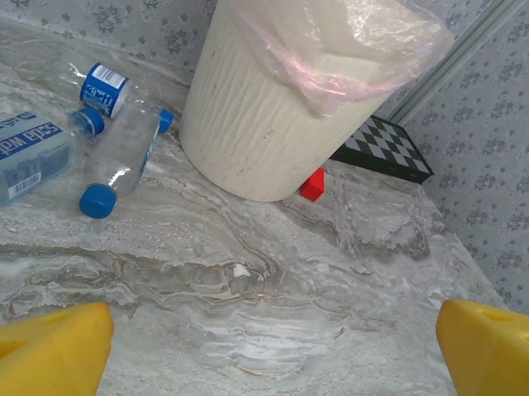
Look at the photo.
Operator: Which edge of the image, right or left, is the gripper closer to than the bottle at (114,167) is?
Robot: Right
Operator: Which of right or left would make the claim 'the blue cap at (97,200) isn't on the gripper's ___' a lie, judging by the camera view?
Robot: Left
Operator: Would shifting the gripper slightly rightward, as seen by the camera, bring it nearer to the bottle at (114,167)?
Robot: No
